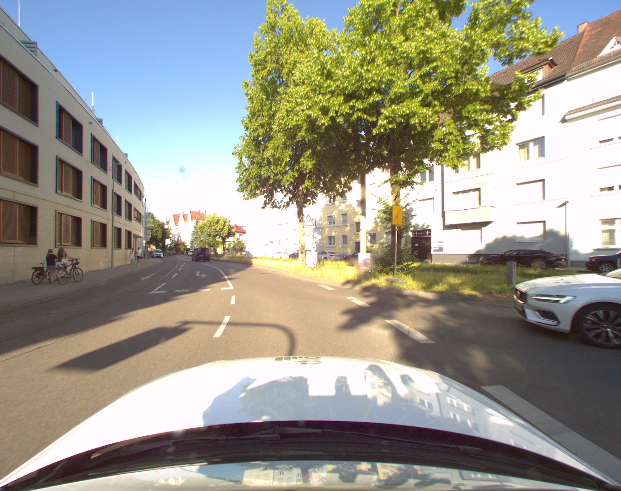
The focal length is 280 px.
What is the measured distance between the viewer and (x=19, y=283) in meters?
12.0

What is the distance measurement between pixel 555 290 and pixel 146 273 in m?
21.3

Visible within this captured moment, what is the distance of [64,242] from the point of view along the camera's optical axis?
15.9 meters

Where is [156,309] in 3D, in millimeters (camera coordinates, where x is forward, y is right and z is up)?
(7131, -4036, -1663)

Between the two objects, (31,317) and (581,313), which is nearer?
(581,313)

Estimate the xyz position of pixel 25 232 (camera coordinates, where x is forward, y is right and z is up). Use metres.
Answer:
(12.89, -13.89, 0.59)

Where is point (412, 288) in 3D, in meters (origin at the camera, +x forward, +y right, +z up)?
(9.39, 3.30, -1.38)

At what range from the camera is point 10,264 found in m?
11.7

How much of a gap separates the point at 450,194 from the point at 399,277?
18809 millimetres

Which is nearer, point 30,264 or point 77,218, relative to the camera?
point 30,264

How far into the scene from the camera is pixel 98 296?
9.50 m

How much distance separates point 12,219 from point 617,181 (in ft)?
112

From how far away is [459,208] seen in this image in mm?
26292

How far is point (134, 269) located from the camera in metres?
21.3

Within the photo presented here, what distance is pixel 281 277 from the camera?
14735 millimetres

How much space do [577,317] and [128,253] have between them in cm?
3383

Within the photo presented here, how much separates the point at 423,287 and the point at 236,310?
5.69 metres

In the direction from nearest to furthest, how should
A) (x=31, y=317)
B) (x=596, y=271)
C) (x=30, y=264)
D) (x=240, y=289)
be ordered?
(x=596, y=271) < (x=31, y=317) < (x=240, y=289) < (x=30, y=264)

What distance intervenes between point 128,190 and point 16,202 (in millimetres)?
19330

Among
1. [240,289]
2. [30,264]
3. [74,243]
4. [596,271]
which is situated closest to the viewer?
[596,271]

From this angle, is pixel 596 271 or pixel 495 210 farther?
pixel 495 210

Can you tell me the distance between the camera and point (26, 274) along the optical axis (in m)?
12.7

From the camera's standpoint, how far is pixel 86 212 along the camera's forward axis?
18.4 metres
